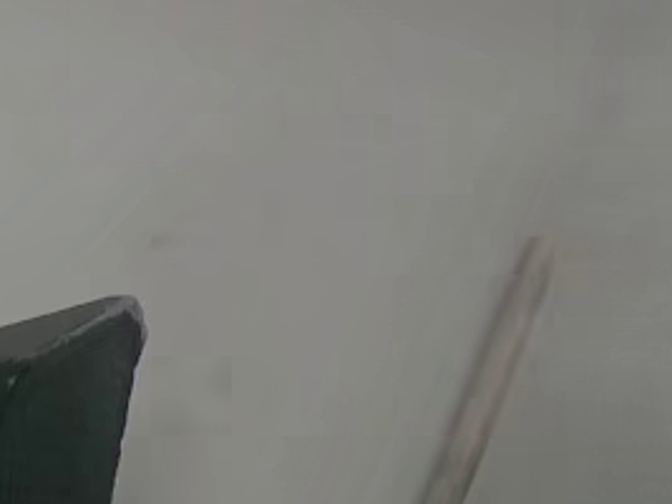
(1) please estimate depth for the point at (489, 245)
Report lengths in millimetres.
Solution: About 144 millimetres.
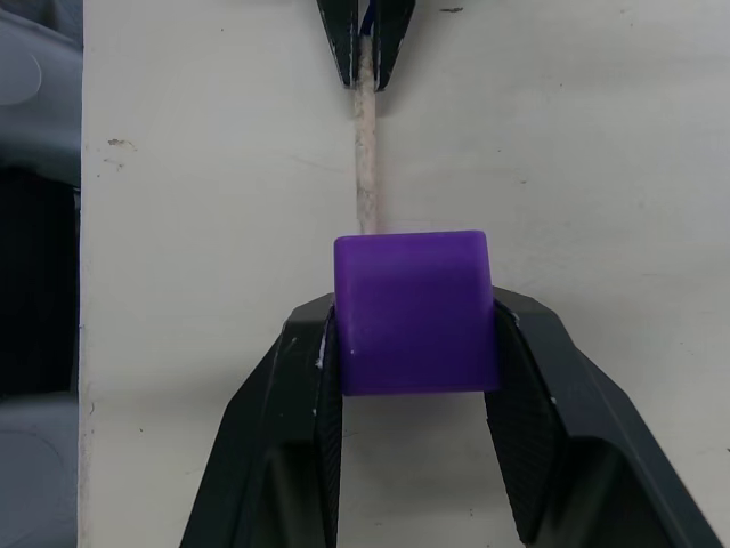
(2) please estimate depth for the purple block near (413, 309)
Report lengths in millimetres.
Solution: About 79 millimetres.
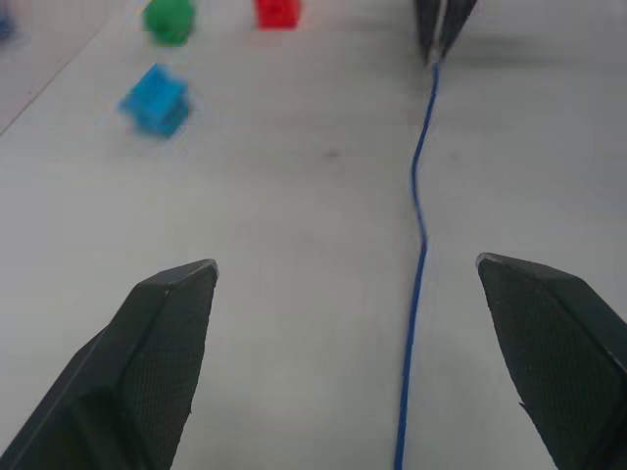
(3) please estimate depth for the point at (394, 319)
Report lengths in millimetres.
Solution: About 155 millimetres.
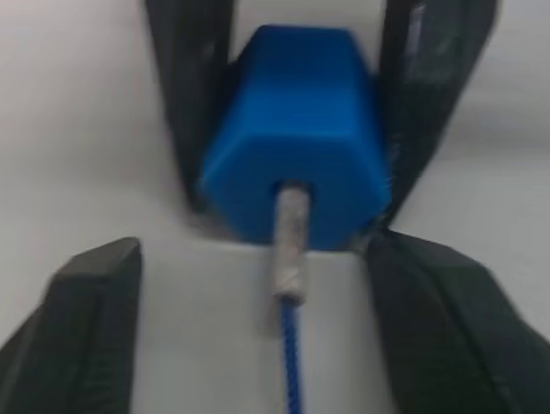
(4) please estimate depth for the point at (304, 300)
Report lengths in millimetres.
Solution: About 101 millimetres.
